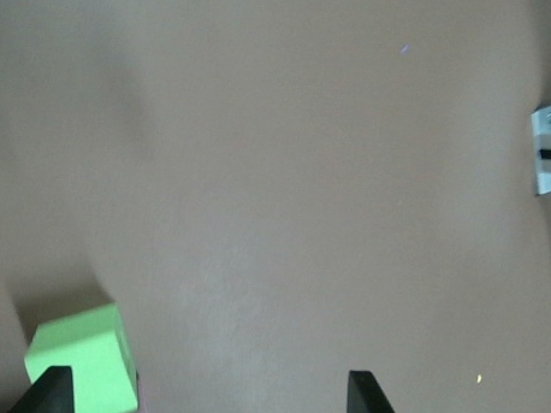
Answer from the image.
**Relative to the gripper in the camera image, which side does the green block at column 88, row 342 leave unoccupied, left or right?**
right

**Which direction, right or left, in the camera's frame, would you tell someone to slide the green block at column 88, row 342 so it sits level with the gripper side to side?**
right

